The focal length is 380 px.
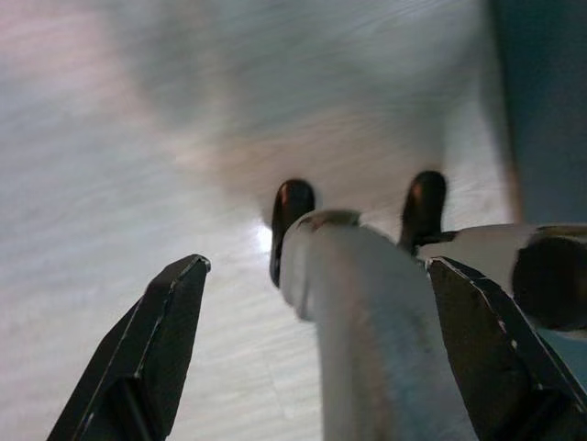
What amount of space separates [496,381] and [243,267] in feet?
1.860

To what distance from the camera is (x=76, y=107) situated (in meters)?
0.548

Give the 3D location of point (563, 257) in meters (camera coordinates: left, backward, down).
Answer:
(-0.215, -0.301, 0.030)

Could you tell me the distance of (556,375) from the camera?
6.9 centimetres

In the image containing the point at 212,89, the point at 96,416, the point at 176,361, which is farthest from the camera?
the point at 212,89

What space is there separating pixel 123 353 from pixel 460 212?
25.69 inches

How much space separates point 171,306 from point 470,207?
64.7 cm

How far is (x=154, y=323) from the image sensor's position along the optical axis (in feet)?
0.250

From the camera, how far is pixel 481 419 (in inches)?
3.23

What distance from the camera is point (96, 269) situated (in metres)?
0.592

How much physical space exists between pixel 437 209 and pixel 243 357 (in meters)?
0.415

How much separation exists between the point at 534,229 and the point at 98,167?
57.0 centimetres

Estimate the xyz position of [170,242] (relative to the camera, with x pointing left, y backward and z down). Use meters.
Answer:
(0.200, -0.599, 0.034)

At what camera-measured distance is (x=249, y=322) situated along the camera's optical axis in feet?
2.121

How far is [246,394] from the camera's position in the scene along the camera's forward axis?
0.677 metres

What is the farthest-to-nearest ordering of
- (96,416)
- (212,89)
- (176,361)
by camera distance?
1. (212,89)
2. (176,361)
3. (96,416)

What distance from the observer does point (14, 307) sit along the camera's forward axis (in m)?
0.592

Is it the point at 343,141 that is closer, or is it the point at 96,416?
the point at 96,416

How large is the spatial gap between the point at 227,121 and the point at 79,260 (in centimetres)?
31.7

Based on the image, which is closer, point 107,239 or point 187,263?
point 187,263

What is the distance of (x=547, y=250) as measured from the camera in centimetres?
31.7

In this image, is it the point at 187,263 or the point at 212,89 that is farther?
the point at 212,89

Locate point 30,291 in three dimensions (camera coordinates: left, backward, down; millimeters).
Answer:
(416, -590, 112)
